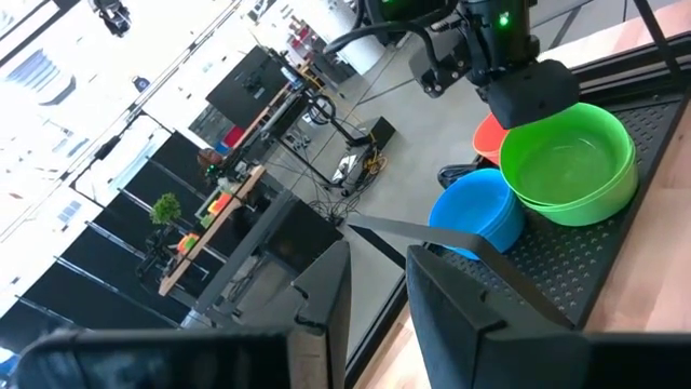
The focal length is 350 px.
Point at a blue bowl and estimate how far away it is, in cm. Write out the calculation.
Pixel: (478, 209)
Opposite edges: (445, 191), (524, 220)
Size in pixels = √((524 - 445)² + (220 - 191)²) = 84 px
Actual size ≈ 11.7 cm
Depth = focal length · actual size / size in pixels = 350 · 11.7 / 84 = 48.7 cm
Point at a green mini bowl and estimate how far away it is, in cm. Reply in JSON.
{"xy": [567, 152], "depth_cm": 41.7}
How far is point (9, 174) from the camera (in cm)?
348.6
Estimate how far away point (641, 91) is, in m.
0.430
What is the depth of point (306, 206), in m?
2.775
